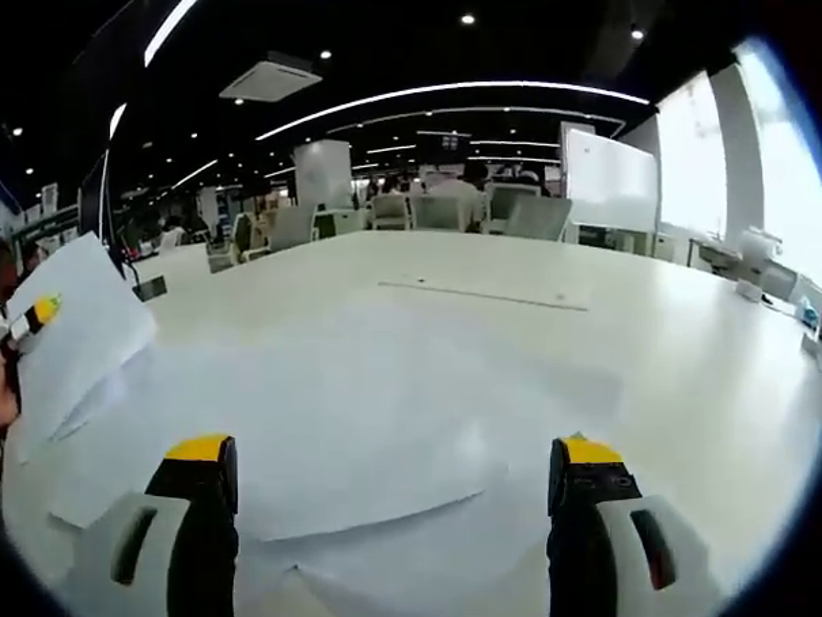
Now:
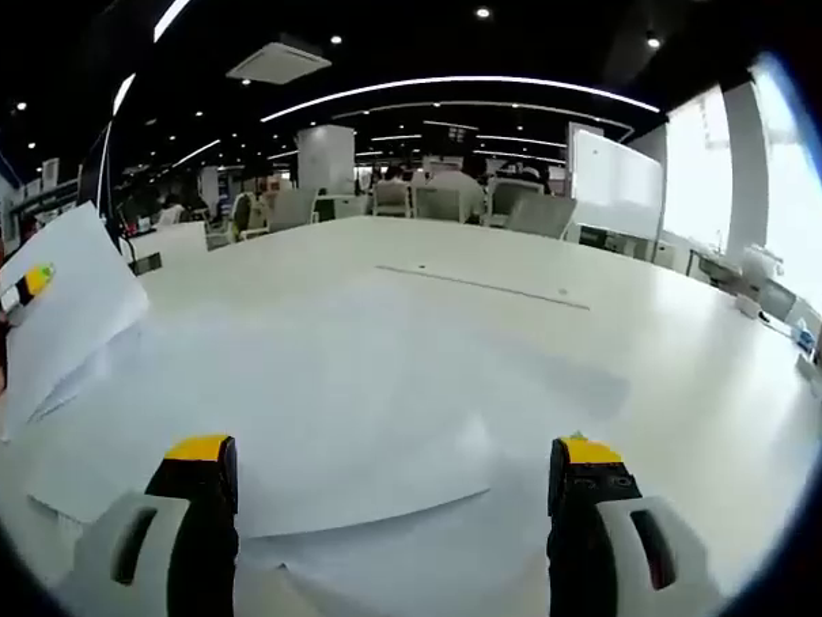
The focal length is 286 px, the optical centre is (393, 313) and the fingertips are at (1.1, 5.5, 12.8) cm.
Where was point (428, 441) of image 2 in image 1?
[426, 447]
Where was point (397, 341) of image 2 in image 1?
[396, 355]
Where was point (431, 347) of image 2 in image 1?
[429, 359]
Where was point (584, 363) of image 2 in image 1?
[580, 366]
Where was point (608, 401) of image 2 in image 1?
[606, 402]
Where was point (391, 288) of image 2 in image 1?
[391, 303]
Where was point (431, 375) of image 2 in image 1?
[429, 386]
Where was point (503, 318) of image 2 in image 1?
[500, 327]
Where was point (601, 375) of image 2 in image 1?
[599, 377]
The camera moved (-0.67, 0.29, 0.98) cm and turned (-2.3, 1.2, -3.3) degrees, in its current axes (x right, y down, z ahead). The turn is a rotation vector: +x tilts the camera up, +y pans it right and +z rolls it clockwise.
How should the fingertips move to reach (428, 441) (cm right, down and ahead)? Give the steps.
In image 1: (426, 447)
Lens distortion: small
Without the rotation = (426, 447) rotated by (2.3, -1.2, 3.3) degrees = (412, 434)
Disparity in x = 412 - 428 = -16 px
Pixels from centre = 412 - 393 = 19 px
Depth = (focal length * move right - pixels from centre * move ahead) / disparity = (286 * (-0.67) - 19 * 0.98) / (-16) = (-191.62 - 18.62) / (-16) = -210.24 / (-16) = 13.1 cm
Right of the camera ~ 1.8 cm
Down from the camera ~ 6.4 cm
Offset = (right, down, depth) - fingertips = (1.8, 6.4, 13.1) - (1.1, 5.5, 12.8) = (0.7, 0.9, 0.3) cm
Would closing now pinch that exact spot? yes
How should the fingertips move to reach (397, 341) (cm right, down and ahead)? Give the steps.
In image 1: (396, 355)
Lens distortion: small
Without the rotation = (396, 355) rotated by (2.3, -1.2, 3.3) degrees = (388, 343)
Disparity in x = 388 - 397 = -9 px, too small to triangulate
Estimated depth ~ 22.3 cm
Right of the camera = (x - centre x) * depth / focal length = (397 - 393) * 22.3 / 286 = 0.3 cm
Down from the camera = (y - centre y) * depth / focal length = (341 - 313) * 22.3 / 286 = 2.2 cm
Offset = (right, down, depth) - fingertips = (0.3, 2.2, 22.3) - (1.1, 5.5, 12.8) = (-0.8, -3.3, 9.5) cm
Would closing now pinch that exact spot? no
